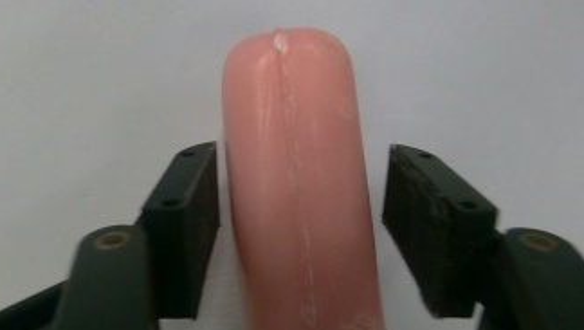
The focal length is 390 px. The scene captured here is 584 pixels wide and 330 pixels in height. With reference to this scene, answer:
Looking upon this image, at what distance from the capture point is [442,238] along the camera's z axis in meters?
0.077

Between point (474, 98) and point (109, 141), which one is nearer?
point (109, 141)

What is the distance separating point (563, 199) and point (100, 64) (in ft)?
0.575

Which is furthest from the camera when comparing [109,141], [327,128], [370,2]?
[370,2]

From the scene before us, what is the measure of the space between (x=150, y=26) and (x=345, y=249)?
10.5cm

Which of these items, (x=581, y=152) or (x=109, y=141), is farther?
(x=581, y=152)

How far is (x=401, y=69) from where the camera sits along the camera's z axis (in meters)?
0.148

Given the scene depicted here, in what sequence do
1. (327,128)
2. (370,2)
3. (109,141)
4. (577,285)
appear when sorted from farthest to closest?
(370,2)
(109,141)
(327,128)
(577,285)

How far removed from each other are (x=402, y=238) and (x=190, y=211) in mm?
53

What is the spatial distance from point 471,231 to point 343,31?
0.316 ft

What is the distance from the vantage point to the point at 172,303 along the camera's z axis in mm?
77

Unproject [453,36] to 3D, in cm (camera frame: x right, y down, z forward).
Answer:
(6.1, -4.9, 15.3)

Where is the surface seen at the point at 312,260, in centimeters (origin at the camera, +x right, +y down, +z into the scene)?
(0.4, 2.1, 8.5)

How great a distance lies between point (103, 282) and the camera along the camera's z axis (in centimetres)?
6.0

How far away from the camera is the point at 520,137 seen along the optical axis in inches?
5.94

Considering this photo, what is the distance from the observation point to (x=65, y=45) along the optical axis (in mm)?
133

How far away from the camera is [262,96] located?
0.094 metres

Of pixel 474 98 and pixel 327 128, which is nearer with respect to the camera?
pixel 327 128

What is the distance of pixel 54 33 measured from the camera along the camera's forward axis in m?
0.133

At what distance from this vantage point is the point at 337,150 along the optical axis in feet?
0.303

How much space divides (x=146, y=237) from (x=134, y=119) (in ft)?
0.232

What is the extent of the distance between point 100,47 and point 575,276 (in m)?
0.145

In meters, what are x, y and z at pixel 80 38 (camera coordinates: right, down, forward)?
(-0.073, -0.043, 0.134)
